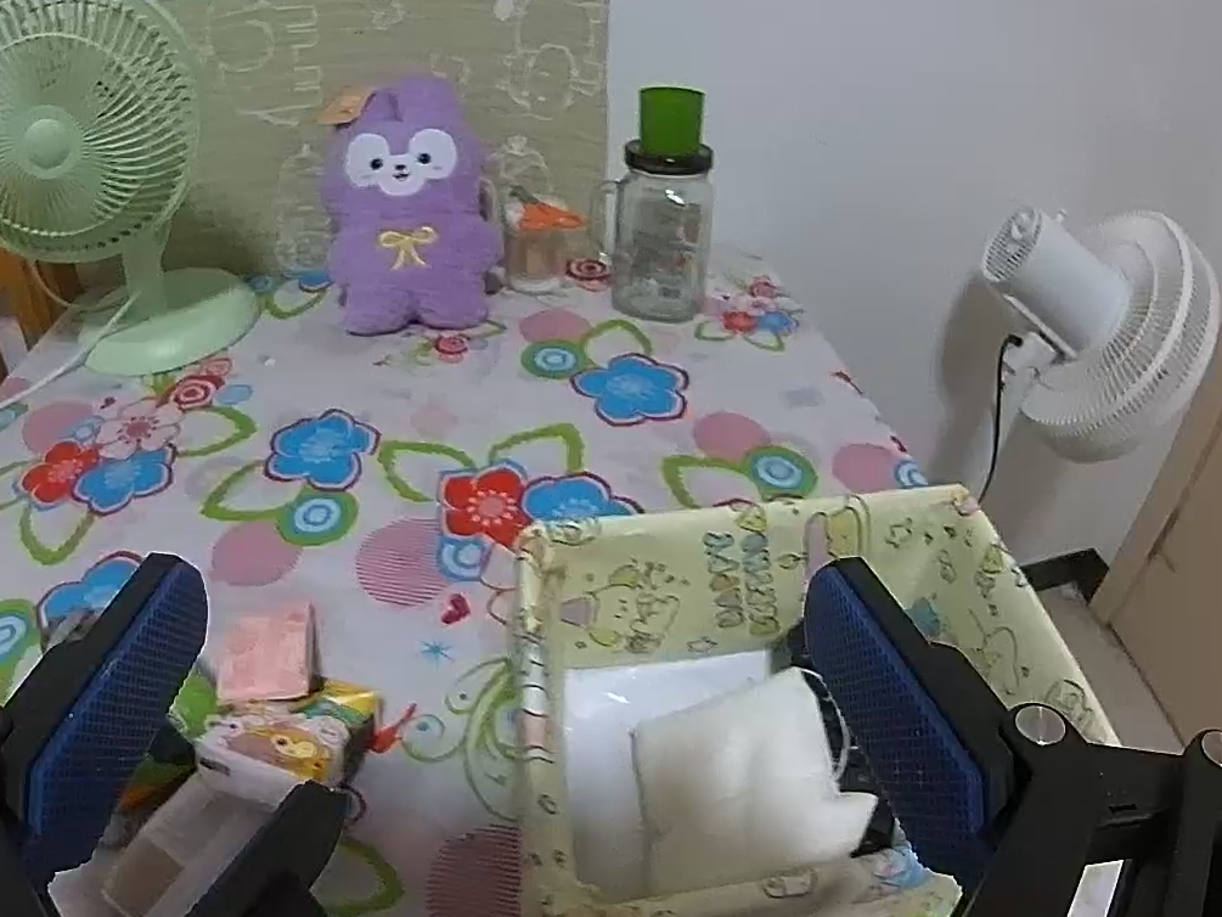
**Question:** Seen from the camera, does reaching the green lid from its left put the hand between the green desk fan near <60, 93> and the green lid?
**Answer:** yes

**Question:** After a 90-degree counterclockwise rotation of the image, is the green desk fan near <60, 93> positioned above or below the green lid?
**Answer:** below

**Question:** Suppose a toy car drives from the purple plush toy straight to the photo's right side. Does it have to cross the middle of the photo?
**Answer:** yes

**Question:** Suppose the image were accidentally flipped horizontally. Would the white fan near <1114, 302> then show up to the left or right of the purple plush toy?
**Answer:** left

